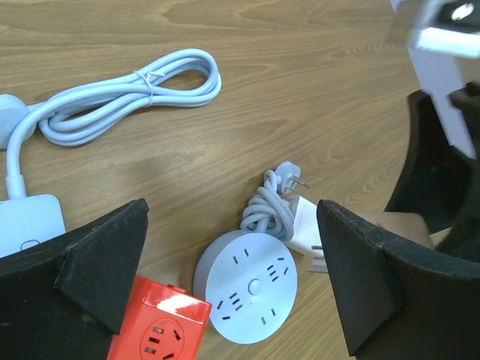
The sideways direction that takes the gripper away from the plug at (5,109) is right.
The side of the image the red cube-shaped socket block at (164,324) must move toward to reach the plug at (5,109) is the left.
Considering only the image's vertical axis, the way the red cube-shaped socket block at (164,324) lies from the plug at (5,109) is down.
